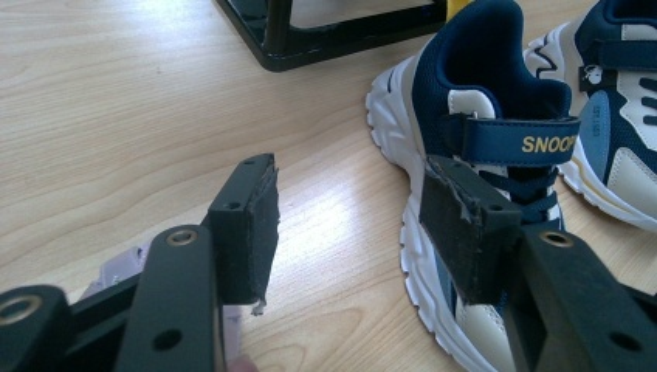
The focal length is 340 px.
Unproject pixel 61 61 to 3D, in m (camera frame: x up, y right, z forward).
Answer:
(0.084, -0.180, 0.225)

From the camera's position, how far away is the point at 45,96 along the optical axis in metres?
0.209

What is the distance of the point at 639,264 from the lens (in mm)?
250

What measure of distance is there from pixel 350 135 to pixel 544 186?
128 millimetres

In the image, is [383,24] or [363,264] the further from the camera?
[383,24]

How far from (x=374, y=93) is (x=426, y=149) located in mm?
82

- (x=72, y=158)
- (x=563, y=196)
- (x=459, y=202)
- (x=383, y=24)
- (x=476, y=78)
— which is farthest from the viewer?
(x=383, y=24)

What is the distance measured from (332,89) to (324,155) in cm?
6.7

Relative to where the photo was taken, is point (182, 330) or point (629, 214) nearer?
point (182, 330)

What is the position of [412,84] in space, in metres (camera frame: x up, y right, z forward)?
(0.063, 0.052, 0.208)

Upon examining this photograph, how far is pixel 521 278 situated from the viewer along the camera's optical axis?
73 mm

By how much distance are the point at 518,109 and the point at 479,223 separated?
15.4 cm

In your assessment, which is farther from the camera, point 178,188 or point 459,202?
point 178,188

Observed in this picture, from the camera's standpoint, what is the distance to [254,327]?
0.171 metres

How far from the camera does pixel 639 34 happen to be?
24.5 centimetres

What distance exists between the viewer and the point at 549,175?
0.168 m

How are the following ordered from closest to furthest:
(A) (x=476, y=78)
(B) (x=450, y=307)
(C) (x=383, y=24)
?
(B) (x=450, y=307) < (A) (x=476, y=78) < (C) (x=383, y=24)

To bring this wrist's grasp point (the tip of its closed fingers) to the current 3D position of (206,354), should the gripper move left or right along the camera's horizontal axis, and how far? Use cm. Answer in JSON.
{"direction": "left", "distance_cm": 2.7}

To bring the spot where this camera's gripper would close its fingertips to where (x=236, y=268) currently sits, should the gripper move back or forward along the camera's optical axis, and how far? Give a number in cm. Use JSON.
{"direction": "back", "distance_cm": 3.1}

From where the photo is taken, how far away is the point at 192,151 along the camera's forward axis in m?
0.213

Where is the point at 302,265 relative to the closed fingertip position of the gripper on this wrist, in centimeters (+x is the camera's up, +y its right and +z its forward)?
(-4.4, -2.4, 8.1)

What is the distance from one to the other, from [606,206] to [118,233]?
1.080 feet

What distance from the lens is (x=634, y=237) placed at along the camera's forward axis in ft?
0.858

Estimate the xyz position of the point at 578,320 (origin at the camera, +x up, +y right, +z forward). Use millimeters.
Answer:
(-21, 39, 52)

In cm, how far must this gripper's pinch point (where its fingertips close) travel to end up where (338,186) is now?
11.3

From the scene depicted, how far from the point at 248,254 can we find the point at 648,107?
0.311m

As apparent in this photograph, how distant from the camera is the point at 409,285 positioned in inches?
7.70
